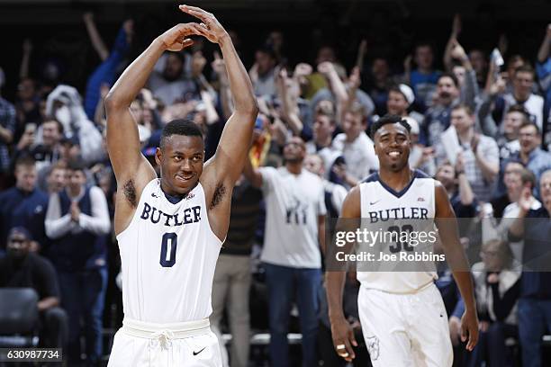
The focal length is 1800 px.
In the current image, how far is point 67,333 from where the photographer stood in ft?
54.3

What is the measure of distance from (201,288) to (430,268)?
319 cm

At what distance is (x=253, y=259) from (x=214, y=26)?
8676 mm

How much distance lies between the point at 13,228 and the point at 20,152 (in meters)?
2.88

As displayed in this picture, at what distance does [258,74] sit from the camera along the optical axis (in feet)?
68.7

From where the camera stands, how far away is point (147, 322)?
8412 mm

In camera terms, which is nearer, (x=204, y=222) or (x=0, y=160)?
(x=204, y=222)

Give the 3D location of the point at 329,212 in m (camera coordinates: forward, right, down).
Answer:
(17.10, 0.52, 0.28)

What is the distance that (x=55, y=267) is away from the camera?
683 inches

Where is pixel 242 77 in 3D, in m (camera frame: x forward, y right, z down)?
(8.96, -0.16, -0.53)

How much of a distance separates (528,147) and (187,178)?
27.3 feet

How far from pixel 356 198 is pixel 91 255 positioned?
604 centimetres

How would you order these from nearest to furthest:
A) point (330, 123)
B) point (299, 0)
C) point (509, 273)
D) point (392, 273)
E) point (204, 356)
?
point (204, 356)
point (392, 273)
point (509, 273)
point (330, 123)
point (299, 0)

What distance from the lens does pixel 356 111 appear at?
1796cm

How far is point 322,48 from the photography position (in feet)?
70.4

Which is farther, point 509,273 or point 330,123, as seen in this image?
point 330,123

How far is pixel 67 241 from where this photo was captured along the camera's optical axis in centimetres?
1729

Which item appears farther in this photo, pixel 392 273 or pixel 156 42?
pixel 392 273

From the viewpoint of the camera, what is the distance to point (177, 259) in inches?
333

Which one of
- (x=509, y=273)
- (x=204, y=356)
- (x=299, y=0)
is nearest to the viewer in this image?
(x=204, y=356)

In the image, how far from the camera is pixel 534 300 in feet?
49.2

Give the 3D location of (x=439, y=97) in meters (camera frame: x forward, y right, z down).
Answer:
(18.53, 1.69, -0.89)

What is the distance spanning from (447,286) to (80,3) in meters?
10.5
